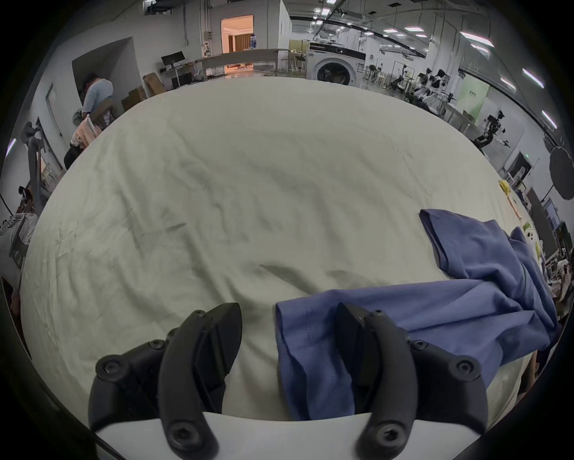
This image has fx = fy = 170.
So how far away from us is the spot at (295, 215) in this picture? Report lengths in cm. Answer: 14.8 cm
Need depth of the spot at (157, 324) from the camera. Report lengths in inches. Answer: 3.5 in
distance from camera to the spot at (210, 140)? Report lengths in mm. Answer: 205 mm
